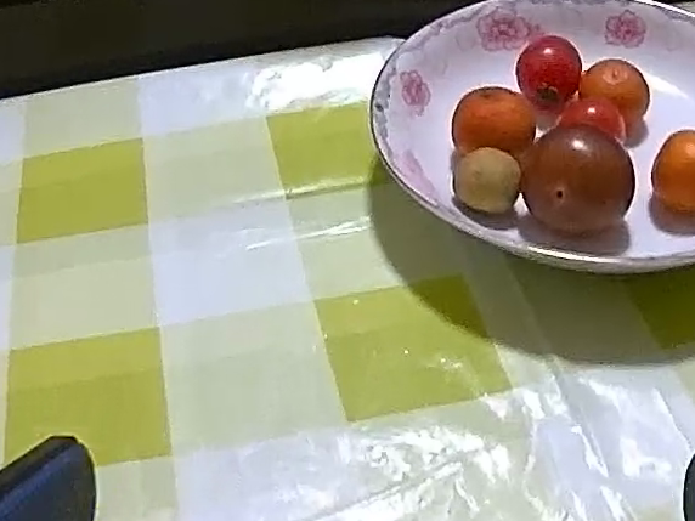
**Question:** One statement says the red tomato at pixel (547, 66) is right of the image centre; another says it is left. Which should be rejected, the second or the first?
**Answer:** the second

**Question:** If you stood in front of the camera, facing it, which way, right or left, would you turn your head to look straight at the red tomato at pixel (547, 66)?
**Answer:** left

